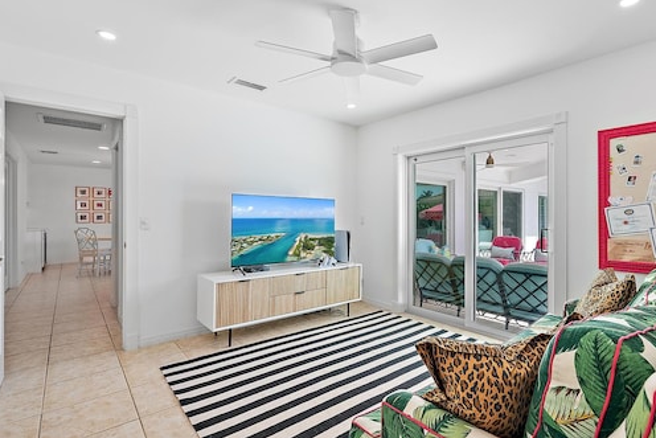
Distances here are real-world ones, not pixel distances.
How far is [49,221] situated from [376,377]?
9217 mm

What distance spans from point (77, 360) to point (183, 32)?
274cm

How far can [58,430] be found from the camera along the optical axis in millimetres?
2213

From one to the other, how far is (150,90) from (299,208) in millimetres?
1797

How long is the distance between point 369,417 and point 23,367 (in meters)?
3.13

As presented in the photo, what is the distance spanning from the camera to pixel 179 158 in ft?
12.2

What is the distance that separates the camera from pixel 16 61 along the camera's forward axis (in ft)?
9.82

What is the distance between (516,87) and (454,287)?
86.3 inches

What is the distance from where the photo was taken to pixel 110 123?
463cm

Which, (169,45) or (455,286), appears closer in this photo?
(169,45)

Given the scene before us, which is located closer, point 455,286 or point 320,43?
point 320,43

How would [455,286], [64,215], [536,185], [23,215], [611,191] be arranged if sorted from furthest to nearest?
1. [64,215]
2. [23,215]
3. [455,286]
4. [536,185]
5. [611,191]

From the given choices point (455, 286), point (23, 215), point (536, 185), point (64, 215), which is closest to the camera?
point (536, 185)

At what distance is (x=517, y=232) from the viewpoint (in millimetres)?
3583

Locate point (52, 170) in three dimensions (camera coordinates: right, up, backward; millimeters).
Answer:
(-6250, 1128, -9001)

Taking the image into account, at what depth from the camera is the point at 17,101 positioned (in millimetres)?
3046

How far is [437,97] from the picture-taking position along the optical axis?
12.4ft

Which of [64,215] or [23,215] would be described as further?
[64,215]

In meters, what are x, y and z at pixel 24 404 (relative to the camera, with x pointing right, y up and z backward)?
(-1.90, -1.17, -2.52)

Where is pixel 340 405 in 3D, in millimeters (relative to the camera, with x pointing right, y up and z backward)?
(93, -1196, -2371)

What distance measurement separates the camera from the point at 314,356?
316 centimetres

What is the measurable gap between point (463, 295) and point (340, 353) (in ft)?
5.31

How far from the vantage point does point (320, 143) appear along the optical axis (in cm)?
472
